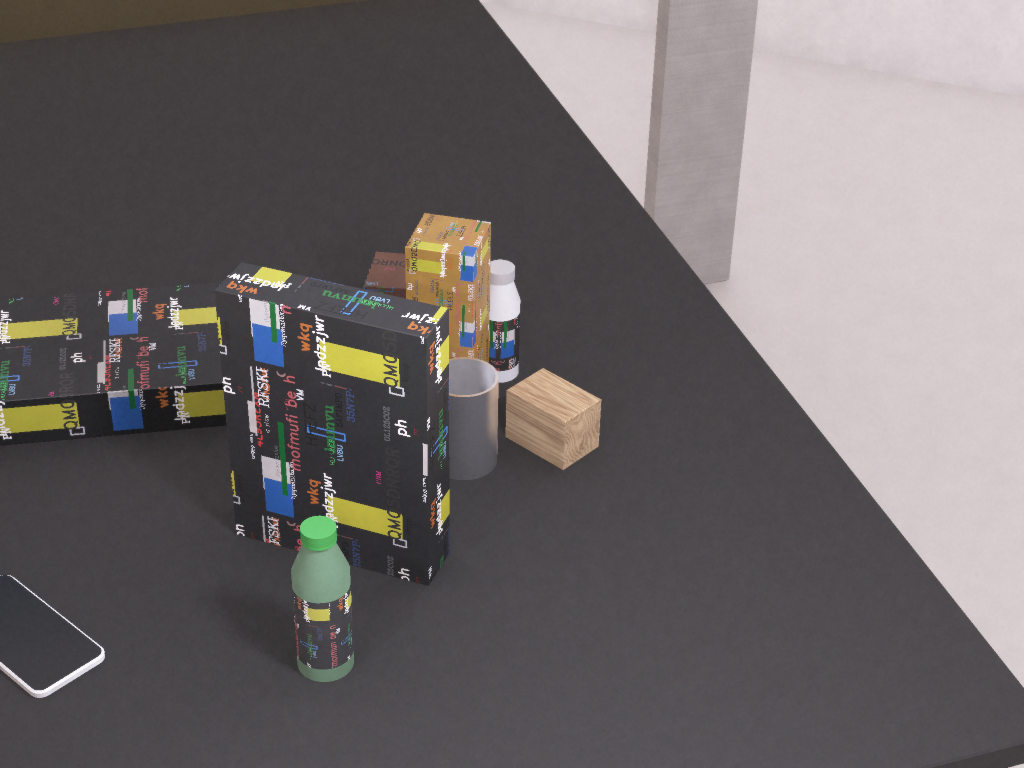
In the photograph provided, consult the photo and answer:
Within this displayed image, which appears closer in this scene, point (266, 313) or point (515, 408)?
point (266, 313)

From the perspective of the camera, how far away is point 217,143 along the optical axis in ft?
7.731

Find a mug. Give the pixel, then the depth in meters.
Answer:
(472, 418), 1.745 meters

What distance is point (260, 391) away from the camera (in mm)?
1599

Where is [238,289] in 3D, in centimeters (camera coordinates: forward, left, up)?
(155.3, 23.6, 8.2)

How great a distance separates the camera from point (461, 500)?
1.761 meters

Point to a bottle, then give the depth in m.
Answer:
(504, 320), 1.880 m

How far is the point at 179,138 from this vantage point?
2.366 m

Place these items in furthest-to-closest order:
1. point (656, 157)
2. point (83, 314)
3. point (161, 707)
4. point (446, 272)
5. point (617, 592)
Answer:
point (656, 157) > point (83, 314) > point (446, 272) > point (617, 592) > point (161, 707)

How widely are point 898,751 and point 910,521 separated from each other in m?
1.684

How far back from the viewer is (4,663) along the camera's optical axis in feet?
5.098

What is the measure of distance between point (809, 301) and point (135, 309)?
206.4 cm

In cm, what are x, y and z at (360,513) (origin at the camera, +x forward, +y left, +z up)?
(163.7, 13.8, -11.8)

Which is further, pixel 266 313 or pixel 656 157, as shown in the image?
pixel 656 157

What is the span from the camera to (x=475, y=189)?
226.9 cm

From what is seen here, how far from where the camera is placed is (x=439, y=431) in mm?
1586

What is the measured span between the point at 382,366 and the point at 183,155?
35.47 inches

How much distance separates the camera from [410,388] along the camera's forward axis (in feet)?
5.033

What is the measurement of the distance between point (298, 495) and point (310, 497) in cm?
1.2
